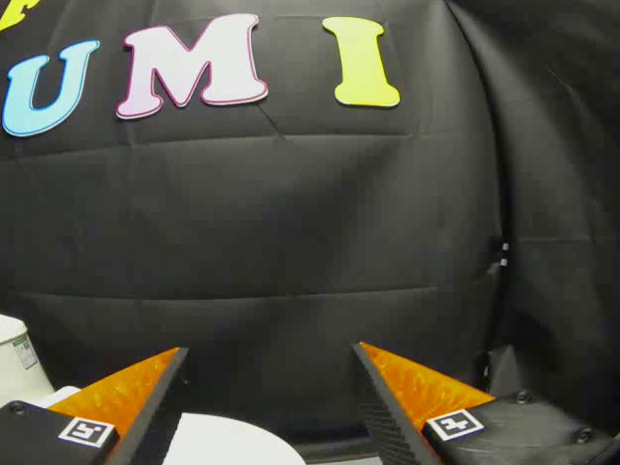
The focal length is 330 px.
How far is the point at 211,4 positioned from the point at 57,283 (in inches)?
36.51

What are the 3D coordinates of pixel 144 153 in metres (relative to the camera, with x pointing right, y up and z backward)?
(-0.359, 0.198, -0.632)

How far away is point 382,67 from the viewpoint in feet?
2.33

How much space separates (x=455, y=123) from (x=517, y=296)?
20.53 inches

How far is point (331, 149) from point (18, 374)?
801 mm

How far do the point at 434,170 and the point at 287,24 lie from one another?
561 millimetres

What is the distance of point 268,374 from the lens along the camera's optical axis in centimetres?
67.4

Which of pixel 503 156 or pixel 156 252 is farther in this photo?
pixel 503 156

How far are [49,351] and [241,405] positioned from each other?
0.52 m

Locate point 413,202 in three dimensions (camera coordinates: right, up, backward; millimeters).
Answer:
(237, 75, -716)

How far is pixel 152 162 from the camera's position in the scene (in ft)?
2.08

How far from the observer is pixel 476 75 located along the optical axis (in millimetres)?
747

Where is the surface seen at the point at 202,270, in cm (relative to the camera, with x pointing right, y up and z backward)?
(-22.3, -9.3, -65.4)

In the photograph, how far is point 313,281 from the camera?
2.255 ft

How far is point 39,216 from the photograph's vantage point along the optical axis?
591 millimetres

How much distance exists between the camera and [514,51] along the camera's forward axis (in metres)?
0.61

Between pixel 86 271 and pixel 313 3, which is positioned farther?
pixel 313 3

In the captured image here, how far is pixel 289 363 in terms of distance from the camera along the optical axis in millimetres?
681

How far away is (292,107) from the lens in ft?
2.22

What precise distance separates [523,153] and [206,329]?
89.0 centimetres
